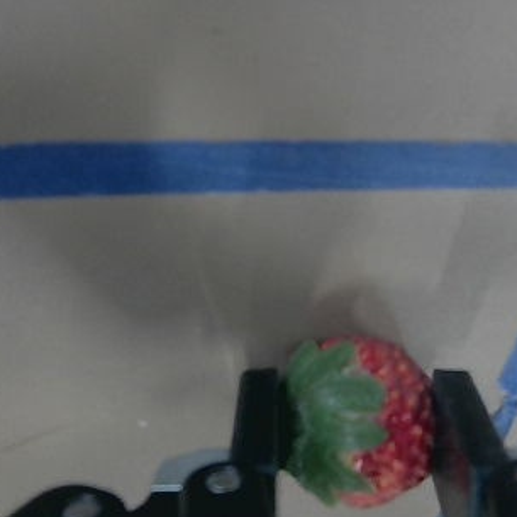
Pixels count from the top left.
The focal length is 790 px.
How wide is the strawberry, for grasping purposes, in cm? Tell me briefly.
About 2.5 centimeters.
How much distance separates the camera from the strawberry, in cm? Tell me briefly.
It's 14.1 centimeters away.
